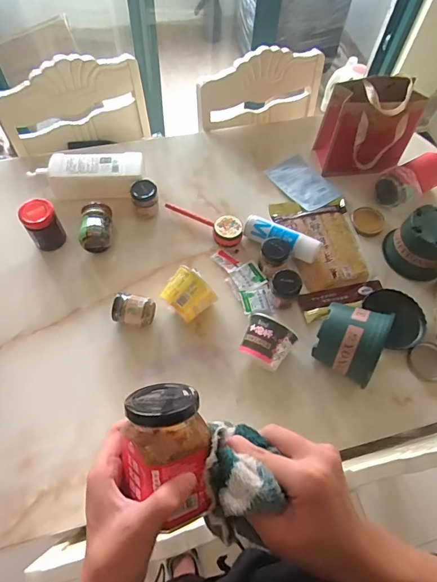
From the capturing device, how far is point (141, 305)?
73.0 centimetres

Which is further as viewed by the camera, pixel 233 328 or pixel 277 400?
pixel 233 328

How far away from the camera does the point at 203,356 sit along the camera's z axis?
73.3cm

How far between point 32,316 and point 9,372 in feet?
0.368

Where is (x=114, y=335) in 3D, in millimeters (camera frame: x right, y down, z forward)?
(-200, 86, 752)

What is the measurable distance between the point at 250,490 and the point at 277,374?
458mm

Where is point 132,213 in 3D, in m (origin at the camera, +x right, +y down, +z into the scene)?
(-0.192, -0.175, 0.874)

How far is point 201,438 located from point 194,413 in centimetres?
2.0

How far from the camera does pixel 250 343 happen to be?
0.692 meters

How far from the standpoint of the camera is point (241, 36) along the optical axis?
7.552 feet

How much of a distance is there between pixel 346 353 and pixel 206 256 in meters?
0.360

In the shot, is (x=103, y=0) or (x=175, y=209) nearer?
(x=175, y=209)

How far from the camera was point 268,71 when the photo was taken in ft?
3.288

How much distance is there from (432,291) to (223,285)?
0.452m

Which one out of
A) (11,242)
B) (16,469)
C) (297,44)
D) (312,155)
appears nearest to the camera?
(16,469)

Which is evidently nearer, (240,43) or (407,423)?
(407,423)

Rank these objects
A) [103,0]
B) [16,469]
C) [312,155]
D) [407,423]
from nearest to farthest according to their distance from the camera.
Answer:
[16,469]
[407,423]
[312,155]
[103,0]

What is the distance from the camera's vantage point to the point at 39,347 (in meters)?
0.734

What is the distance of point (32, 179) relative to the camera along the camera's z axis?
2.871 ft

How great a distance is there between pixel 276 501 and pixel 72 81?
102.2 cm

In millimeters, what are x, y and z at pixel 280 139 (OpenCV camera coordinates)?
(161, -395, 1019)

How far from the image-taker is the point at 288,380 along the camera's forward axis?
728mm

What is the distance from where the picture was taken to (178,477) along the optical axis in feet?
0.931
